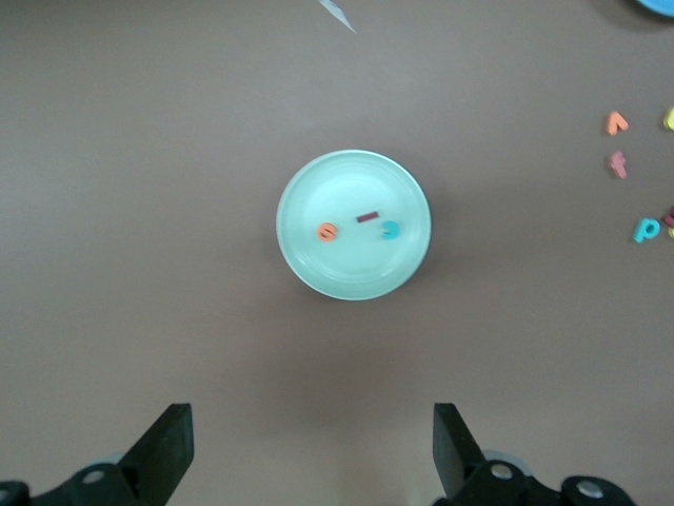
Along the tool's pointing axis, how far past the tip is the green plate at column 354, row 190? About 15.1 inches, forward only.
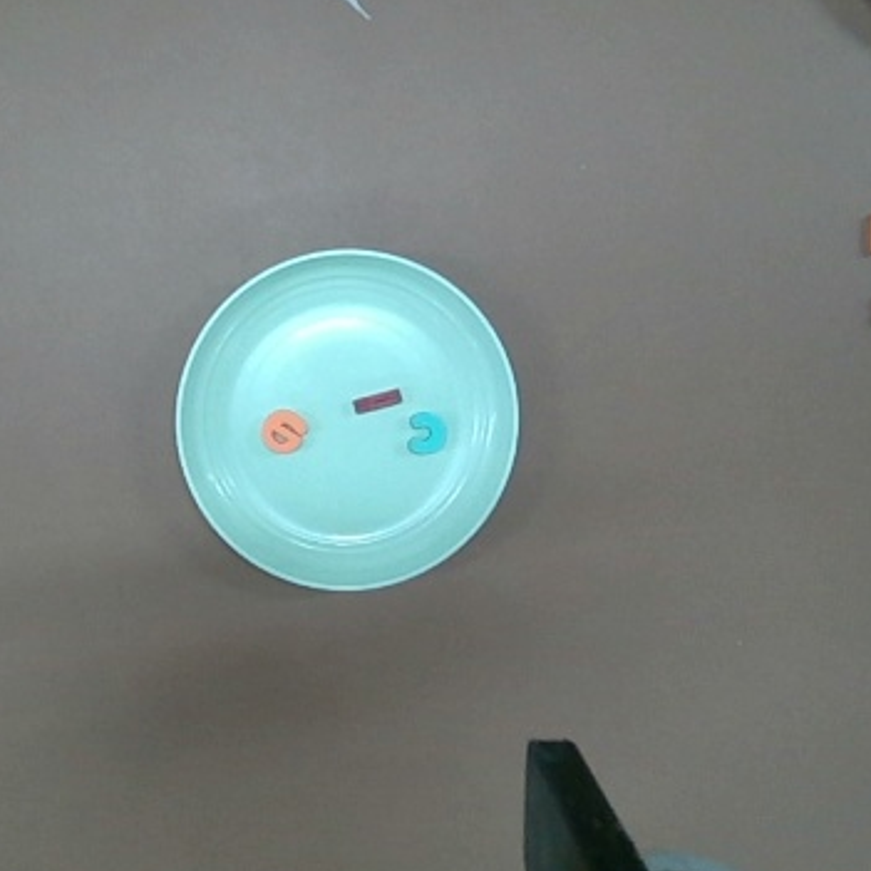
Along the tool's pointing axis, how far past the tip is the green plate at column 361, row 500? About 16.2 inches, forward only.
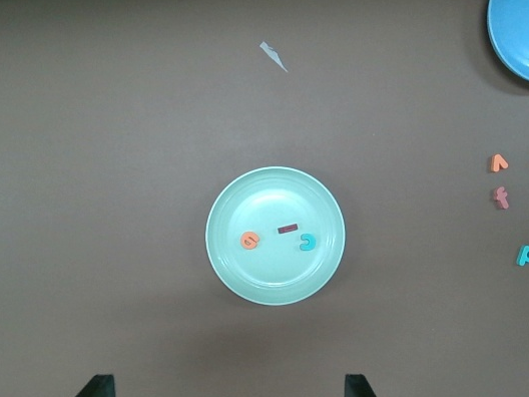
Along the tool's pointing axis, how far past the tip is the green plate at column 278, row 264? About 16.1 inches, forward only.
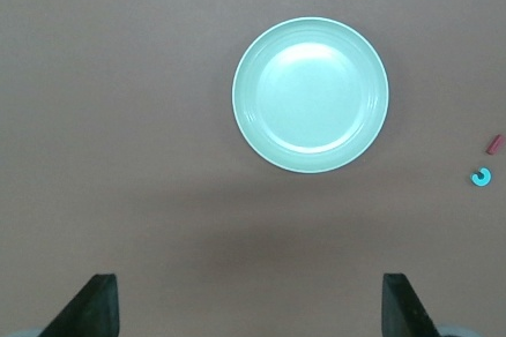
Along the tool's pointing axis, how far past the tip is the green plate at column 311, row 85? About 16.8 inches, forward only.
